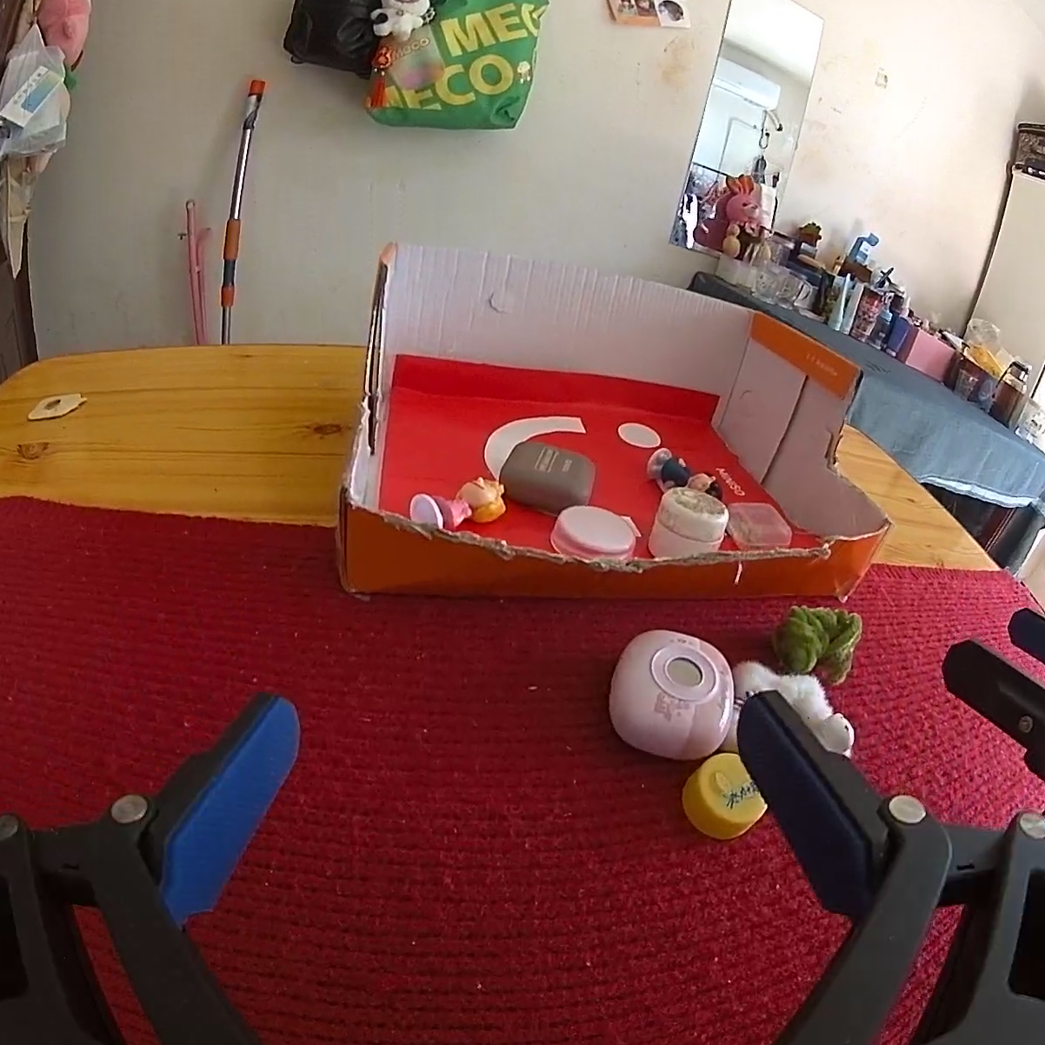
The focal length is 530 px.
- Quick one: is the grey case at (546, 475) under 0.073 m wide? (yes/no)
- yes
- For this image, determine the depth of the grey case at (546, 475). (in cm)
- About 26.9 cm.
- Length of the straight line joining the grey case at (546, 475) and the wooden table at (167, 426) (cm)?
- I get 25.4 cm.
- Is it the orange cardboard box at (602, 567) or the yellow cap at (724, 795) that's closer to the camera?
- The nearer one is the yellow cap.
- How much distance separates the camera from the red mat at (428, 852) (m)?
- Estimated at 0.136 m.
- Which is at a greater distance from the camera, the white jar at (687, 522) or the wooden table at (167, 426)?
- The wooden table, it's more distant.
